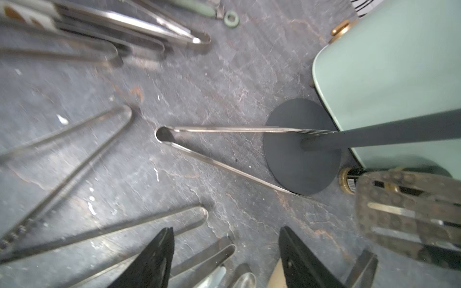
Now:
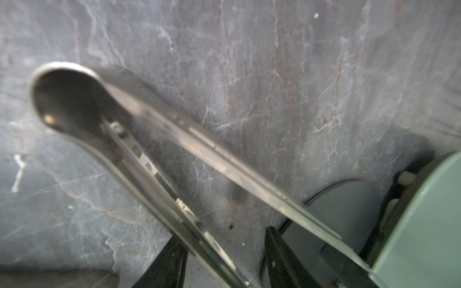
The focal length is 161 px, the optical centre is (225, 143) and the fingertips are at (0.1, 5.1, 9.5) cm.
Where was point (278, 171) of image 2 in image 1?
[237, 125]
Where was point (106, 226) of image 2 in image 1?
[187, 182]
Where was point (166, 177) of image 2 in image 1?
[195, 152]
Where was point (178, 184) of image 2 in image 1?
[201, 153]
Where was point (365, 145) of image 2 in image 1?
[271, 87]
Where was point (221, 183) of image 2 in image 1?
[217, 144]
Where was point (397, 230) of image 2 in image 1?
[328, 104]
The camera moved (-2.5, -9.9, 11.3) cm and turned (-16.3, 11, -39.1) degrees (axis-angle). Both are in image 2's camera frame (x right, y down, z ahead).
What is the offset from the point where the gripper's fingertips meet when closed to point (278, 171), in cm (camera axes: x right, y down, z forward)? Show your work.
Same point in image 1: (237, 125)
Lens distortion: small
Corrected for the turn = (237, 125) rotated by (16.3, -11, 39.1) degrees = (233, 82)
Shift in y = 82 - 171 = -89 px
Pixels from centre = 82 - 143 = -61 px
Depth = (focal length * move down - pixels from centre * move ahead) / shift = (161 * (-9.9) - (-61) * 11.3) / (-89) = (-1593.9 - (-689.3)) / (-89) = -904.6 / (-89) = 10.2 cm
Right of the camera ~ 3.3 cm
Down from the camera ~ 1.6 cm
From the fingertips = (right, down, depth) - fingertips = (3.3, 1.6, 10.2) - (0.1, 5.1, 9.5) = (3.2, -3.5, 0.7) cm
Is that point where the fingertips would close? no
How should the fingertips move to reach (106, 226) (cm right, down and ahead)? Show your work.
Same point in image 1: (187, 182)
Lens distortion: small
Corrected for the turn = (187, 182) rotated by (16.3, -11, 39.1) degrees = (153, 94)
Shift in y = 94 - 226 = -132 px
Pixels from centre = 94 - 143 = -49 px
Depth = (focal length * move down - pixels from centre * move ahead) / shift = (161 * (-9.9) - (-49) * 11.3) / (-132) = (-1593.9 - (-553.7)) / (-132) = -1040.2 / (-132) = 7.9 cm
Right of the camera ~ -5.8 cm
Down from the camera ~ 3.8 cm
From the fingertips = (right, down, depth) - fingertips = (-5.8, 3.8, 7.9) - (0.1, 5.1, 9.5) = (-5.9, -1.3, -1.6) cm
Is that point where the fingertips would close? no
